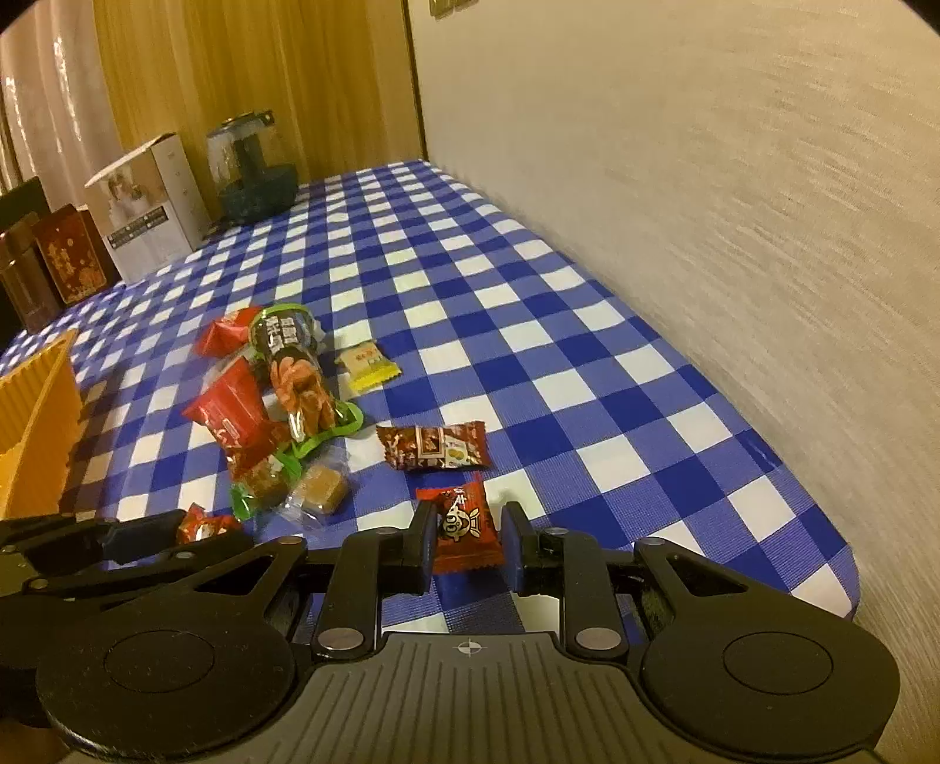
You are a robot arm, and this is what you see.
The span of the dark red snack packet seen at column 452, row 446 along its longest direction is 50 millimetres.
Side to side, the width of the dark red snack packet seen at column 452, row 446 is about 19 millimetres.
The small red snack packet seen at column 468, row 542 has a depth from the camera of 136 millimetres.
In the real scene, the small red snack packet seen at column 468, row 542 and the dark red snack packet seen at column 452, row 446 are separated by 75 millimetres, point to point.
